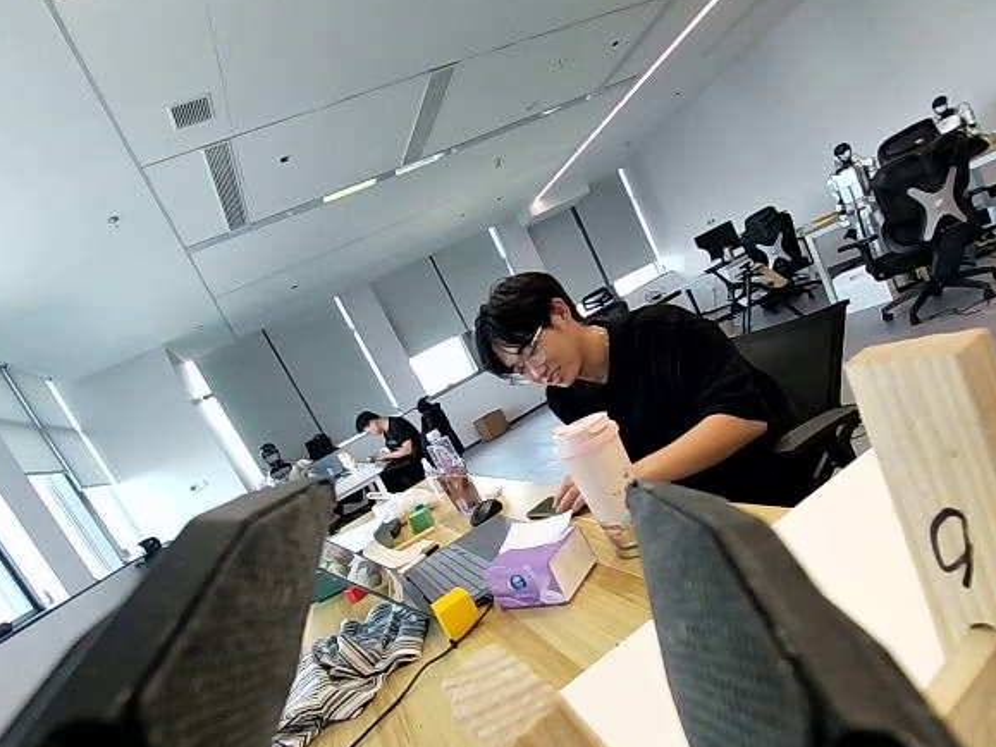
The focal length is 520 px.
In a left-to-right scan of the image, is the striped cloth near column 344, row 668 met before or after the midpoint?
Before
If you cut the photo in half but wanted to keep the part of the striped cloth near column 344, row 668, which half would you keep, right or left?
Left
